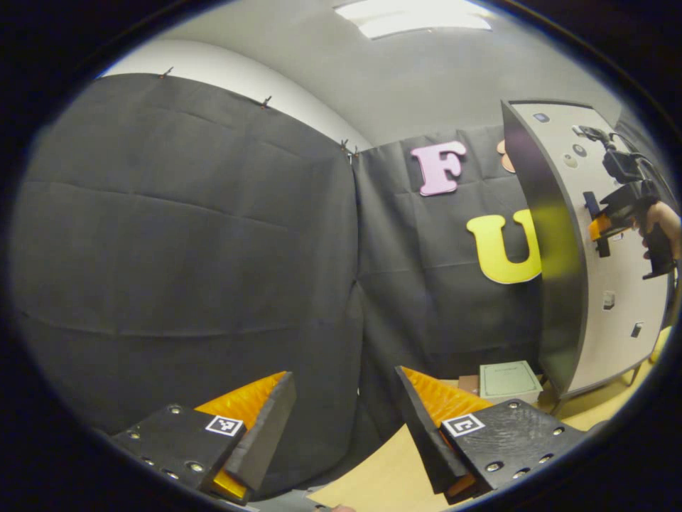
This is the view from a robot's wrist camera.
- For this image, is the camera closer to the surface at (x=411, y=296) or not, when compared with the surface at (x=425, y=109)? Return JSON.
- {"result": true}
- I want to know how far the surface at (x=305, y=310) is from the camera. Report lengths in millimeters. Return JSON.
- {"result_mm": 758}
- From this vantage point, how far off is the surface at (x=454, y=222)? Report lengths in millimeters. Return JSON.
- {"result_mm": 900}
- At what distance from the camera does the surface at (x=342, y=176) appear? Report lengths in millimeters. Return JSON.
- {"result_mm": 1162}
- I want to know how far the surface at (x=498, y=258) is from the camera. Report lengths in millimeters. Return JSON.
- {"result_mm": 750}
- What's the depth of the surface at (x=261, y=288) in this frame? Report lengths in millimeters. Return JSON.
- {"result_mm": 644}
